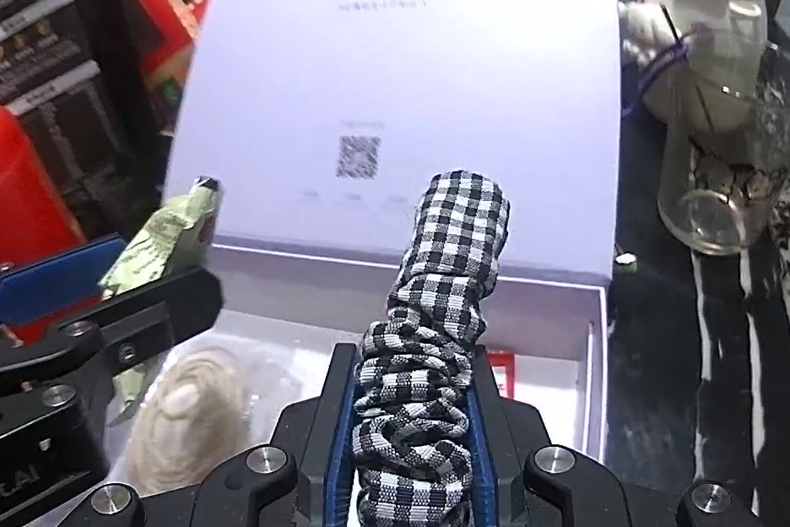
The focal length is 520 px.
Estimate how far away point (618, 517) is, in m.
0.06
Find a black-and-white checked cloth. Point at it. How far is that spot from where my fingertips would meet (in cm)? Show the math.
Where the fingertips would meet: at (415, 364), depth ≈ 12.9 cm
Black-and-white checked cloth: at (413, 459), depth ≈ 8.8 cm
Forward = object depth - fingertip depth = 8.8 - 12.9 = -4.1 cm
Right of the fingertips ≈ -0.1 cm
Down from the fingertips ≈ 0.7 cm
Distance = √(forward² + right² + down²) = √((-4.1)² + (-0.1)² + 0.7²) = 4.2 cm
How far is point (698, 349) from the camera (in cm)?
22.9
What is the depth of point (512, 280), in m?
0.21
